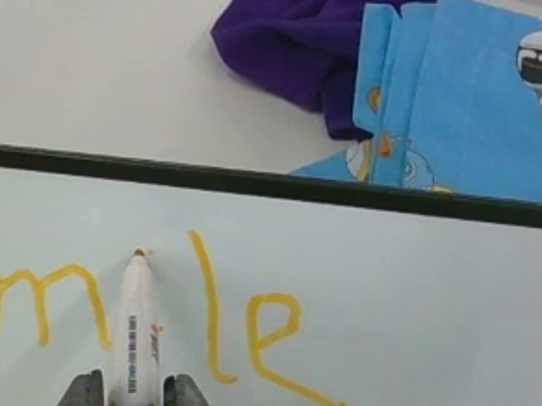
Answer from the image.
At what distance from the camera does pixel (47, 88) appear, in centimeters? 50.7 cm.
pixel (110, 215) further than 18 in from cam No.
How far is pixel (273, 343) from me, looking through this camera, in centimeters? 21.7 cm.
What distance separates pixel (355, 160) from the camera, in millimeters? 478 mm.
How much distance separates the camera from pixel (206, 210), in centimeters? 21.1 cm.
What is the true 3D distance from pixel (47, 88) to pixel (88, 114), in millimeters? 37 mm.
